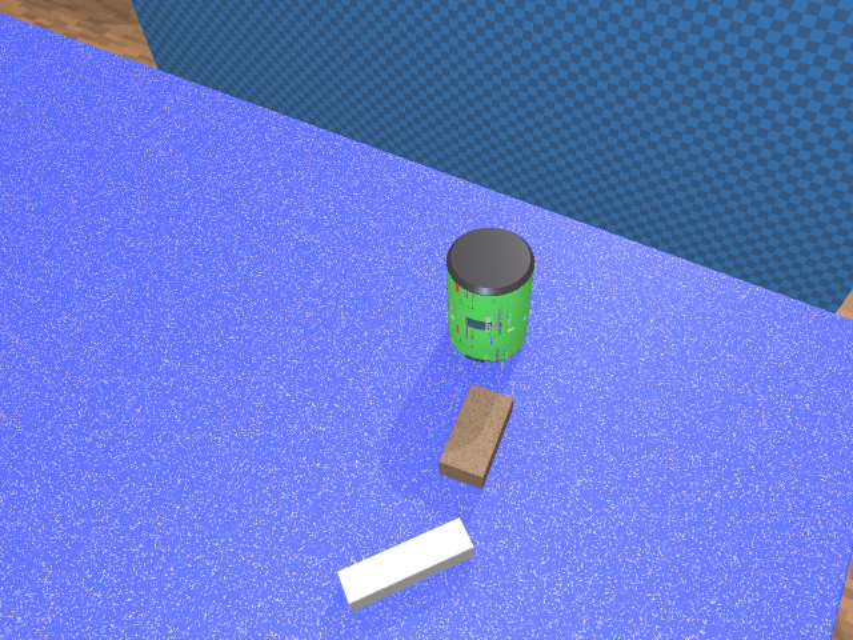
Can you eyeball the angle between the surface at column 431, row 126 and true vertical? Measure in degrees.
0 deg
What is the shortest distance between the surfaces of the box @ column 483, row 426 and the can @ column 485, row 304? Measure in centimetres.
4 cm
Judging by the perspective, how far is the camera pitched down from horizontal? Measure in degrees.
54 deg
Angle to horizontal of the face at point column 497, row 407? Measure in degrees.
0 deg
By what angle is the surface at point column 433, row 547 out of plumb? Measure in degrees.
90 deg
